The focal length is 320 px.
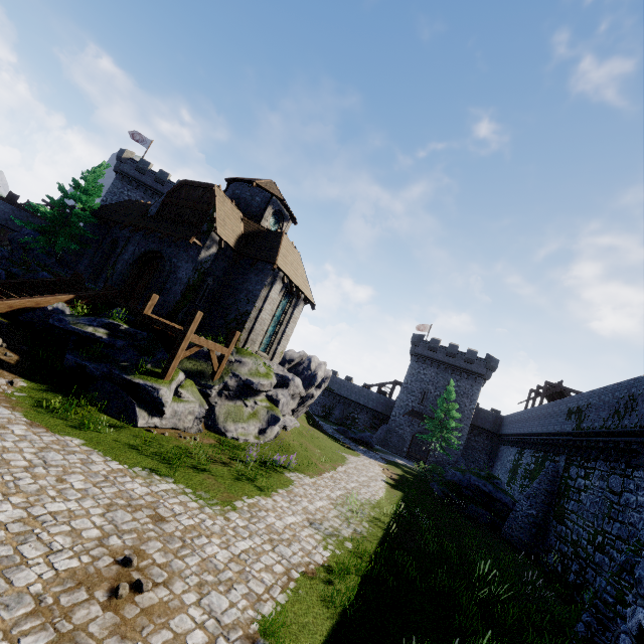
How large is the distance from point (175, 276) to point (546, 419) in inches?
1129

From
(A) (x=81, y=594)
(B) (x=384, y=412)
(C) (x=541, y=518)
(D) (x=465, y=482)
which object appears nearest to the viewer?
(A) (x=81, y=594)

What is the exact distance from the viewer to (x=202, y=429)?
1516 centimetres

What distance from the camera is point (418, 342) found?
1869 inches

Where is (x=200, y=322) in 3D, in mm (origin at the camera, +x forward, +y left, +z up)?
(20672, 7784, -32)

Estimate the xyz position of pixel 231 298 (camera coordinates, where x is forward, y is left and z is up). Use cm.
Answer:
(2091, 585, 154)

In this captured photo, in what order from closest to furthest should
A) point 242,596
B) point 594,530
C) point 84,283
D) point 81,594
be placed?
point 81,594
point 242,596
point 594,530
point 84,283

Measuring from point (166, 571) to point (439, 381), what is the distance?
44.4m

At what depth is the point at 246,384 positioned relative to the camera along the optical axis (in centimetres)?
1730

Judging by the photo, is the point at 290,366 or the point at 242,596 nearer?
the point at 242,596

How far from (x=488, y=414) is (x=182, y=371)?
42.8 metres

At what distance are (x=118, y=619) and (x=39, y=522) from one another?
2458 millimetres

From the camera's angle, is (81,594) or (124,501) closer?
(81,594)

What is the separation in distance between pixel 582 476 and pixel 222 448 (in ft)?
62.8

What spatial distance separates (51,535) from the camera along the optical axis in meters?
5.54

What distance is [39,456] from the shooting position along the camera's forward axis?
7.69m

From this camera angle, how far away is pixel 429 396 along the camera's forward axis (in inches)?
1784

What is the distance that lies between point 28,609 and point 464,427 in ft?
151

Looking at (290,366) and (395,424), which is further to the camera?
(395,424)

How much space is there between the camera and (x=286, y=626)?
5.58 m

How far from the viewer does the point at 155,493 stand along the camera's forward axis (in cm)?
822

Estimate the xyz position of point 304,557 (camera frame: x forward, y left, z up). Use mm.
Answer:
(8211, 449, -6017)

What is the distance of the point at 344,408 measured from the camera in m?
52.1
